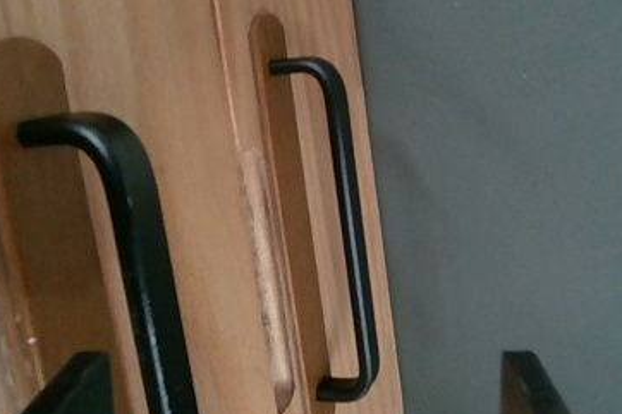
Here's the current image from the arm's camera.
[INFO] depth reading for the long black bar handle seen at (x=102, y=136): 16.2 cm
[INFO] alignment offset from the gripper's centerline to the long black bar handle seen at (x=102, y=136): left by 4.9 cm, up by 5.2 cm
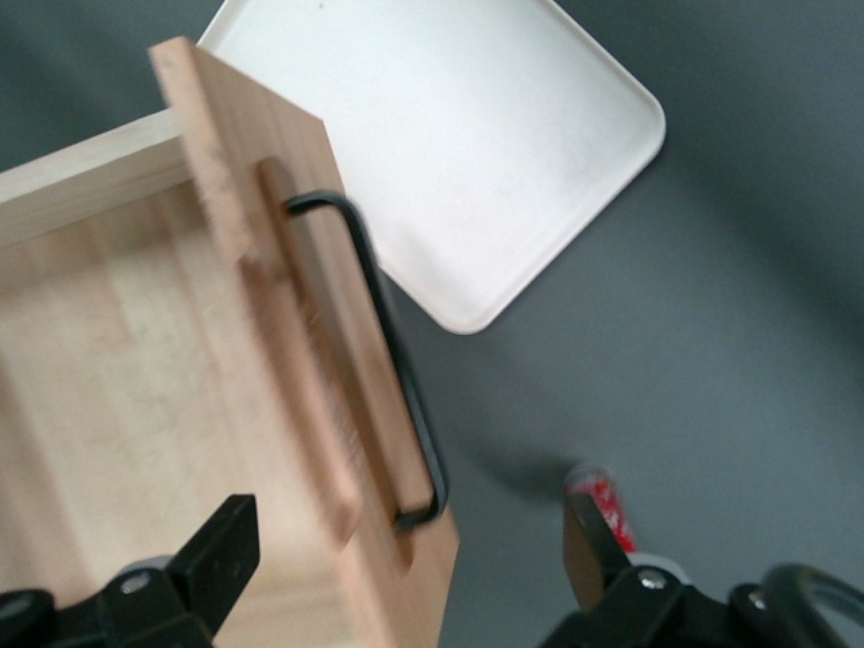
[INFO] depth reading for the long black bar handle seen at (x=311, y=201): 23.2 cm
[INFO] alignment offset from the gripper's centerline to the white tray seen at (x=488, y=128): right by 5.2 cm, up by 18.7 cm
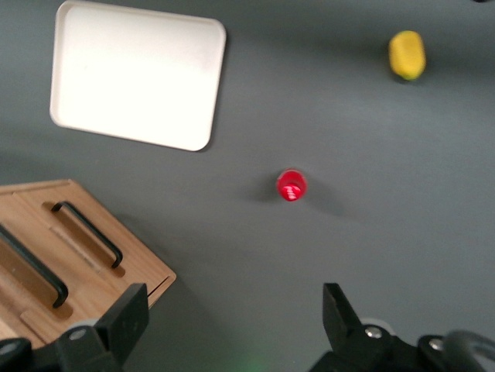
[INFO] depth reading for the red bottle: 46.4 cm
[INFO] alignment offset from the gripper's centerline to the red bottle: right by 7.0 cm, up by 1.9 cm
